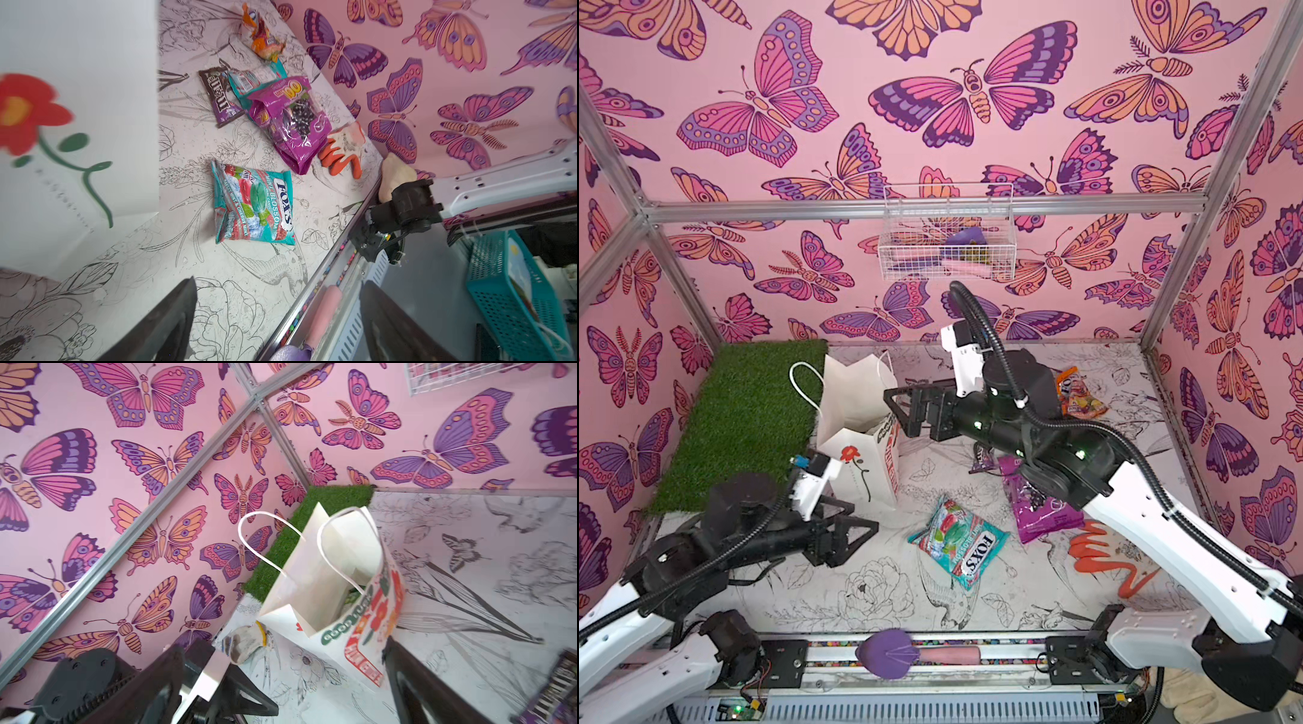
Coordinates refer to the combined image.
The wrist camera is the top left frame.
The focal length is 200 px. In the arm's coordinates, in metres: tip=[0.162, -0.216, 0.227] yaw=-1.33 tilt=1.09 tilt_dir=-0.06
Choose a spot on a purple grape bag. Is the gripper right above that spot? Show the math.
Purple grape bag: at (290, 122)
Spot straight below the gripper: (192, 301)
Error right in the image ~ 0.110 m
Error up in the image ~ 0.286 m
Image right, in the arm's axes = (cos(yaw), sin(yaw)) = (cos(-1.33), sin(-1.33)) = (0.238, -0.971)
Image up, in the arm's axes = (-sin(yaw), cos(yaw)) = (0.971, 0.238)
Move = error right * image right + error up * image up = 0.110 * (0.238, -0.971) + 0.286 * (0.971, 0.238) = (0.304, -0.039) m
New position = tip + move = (0.162, -0.216) + (0.304, -0.039) = (0.466, -0.255) m
Distance to move = sqrt(0.304**2 + (-0.039)**2) = 0.306 m
Lined up (within 0.02 m)? 0.306 >= 0.02, so no
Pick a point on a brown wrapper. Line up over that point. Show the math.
Brown wrapper: at (218, 93)
Spot straight below the gripper: (192, 301)
Error right in the image ~ -0.027 m (measured in the arm's xy plane; from this camera angle, the point appears right of the landing spot)
Error up in the image ~ 0.314 m
Image right, in the arm's axes = (cos(yaw), sin(yaw)) = (cos(-1.33), sin(-1.33)) = (0.238, -0.971)
Image up, in the arm's axes = (-sin(yaw), cos(yaw)) = (0.971, 0.238)
Move = error right * image right + error up * image up = -0.027 * (0.238, -0.971) + 0.314 * (0.971, 0.238) = (0.298, 0.101) m
New position = tip + move = (0.162, -0.216) + (0.298, 0.101) = (0.460, -0.115) m
Distance to move = sqrt(0.298**2 + 0.101**2) = 0.315 m
Lined up already (within 0.02 m)? 0.315 >= 0.02, so no
